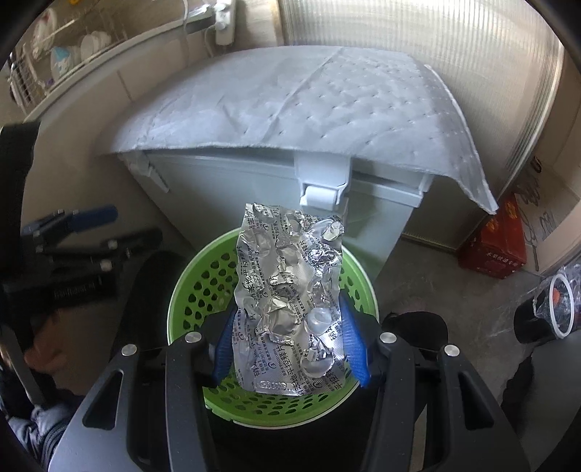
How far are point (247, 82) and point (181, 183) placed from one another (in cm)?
19.0

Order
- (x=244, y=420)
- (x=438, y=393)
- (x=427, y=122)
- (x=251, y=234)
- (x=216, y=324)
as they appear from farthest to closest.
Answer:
(x=244, y=420) → (x=427, y=122) → (x=251, y=234) → (x=216, y=324) → (x=438, y=393)

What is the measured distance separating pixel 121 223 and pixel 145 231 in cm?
37.4

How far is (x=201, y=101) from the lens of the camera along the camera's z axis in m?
0.220

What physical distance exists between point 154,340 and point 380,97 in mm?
471

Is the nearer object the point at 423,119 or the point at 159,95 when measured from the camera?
the point at 423,119

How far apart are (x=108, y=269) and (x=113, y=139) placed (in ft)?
1.006

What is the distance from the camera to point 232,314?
0.311 ft

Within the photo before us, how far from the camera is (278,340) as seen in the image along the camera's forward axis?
9.4 centimetres

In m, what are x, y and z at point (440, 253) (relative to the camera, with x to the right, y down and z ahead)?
(0.658, 0.064, 0.819)

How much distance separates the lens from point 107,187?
0.340 metres

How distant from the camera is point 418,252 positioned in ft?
2.766

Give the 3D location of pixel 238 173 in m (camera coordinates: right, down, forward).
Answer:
(-0.061, -0.079, 0.253)

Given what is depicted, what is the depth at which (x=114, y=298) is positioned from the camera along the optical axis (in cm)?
9.5

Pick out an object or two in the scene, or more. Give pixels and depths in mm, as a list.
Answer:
- quilted cover (309, 105): 174 mm
- crumpled foil blister pack (291, 305): 102 mm

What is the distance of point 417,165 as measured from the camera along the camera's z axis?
128mm

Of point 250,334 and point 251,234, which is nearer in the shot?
point 250,334

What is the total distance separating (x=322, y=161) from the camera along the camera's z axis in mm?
177
